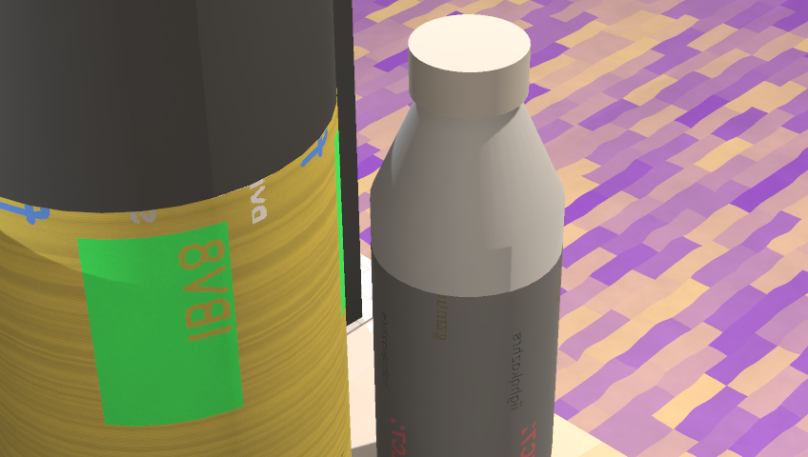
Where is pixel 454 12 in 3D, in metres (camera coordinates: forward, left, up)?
(2.060, -0.063, 0.273)

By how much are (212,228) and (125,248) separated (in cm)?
1.8

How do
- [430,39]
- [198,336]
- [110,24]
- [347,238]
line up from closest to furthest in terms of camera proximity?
1. [110,24]
2. [198,336]
3. [430,39]
4. [347,238]

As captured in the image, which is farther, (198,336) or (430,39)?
(430,39)

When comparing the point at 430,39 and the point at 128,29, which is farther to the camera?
the point at 430,39

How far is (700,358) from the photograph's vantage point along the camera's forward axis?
1.487 meters

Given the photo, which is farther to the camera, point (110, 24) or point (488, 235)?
point (488, 235)

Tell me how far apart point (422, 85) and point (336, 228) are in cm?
4.8

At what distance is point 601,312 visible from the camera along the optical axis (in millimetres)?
1545

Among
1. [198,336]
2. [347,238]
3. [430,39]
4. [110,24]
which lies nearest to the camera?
[110,24]

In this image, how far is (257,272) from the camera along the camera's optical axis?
342mm

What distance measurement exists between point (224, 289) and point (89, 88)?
0.056 metres

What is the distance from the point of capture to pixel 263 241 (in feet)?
1.114

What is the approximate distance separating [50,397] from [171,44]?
0.094 m

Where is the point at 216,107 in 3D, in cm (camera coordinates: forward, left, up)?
(31.6, 3.6, 2.4)

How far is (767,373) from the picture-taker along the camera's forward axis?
146.8 centimetres

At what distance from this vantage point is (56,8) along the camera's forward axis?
0.297 m

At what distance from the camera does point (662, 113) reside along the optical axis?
1.848 m

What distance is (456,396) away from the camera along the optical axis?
1.410 feet

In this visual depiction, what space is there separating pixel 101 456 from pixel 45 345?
31mm

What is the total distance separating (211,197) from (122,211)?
18 mm

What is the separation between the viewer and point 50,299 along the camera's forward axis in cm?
33.8

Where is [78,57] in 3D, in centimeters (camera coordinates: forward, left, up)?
(30.2, 6.0, 3.2)
